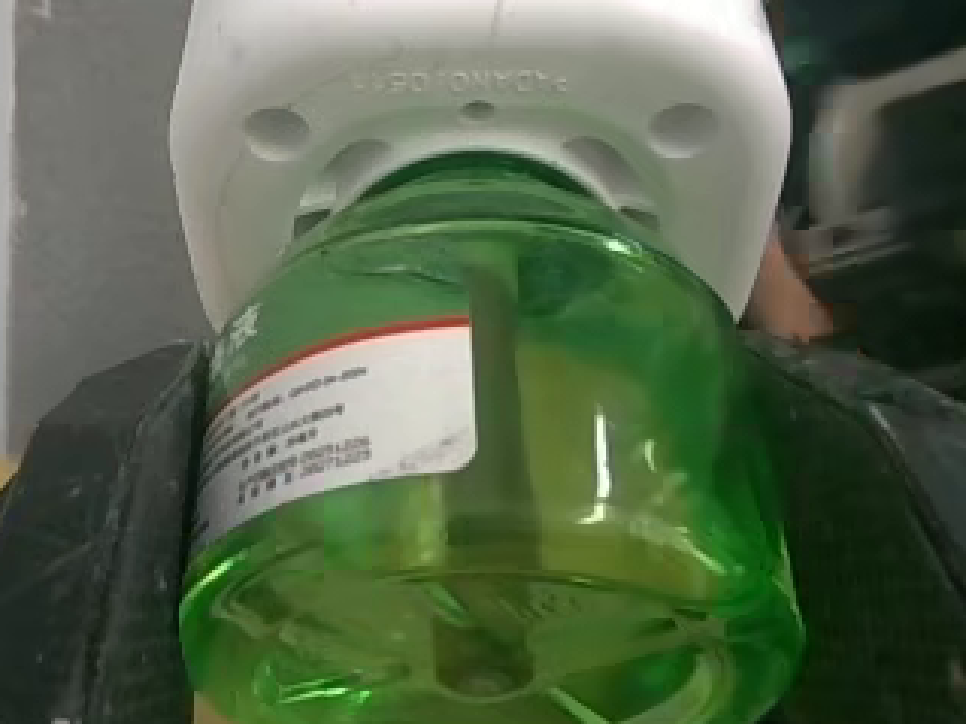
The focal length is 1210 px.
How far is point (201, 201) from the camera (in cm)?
10.4
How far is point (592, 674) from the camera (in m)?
0.082
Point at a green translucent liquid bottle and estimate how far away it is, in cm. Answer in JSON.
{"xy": [489, 537], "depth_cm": 7.0}
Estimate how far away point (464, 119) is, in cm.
9.7
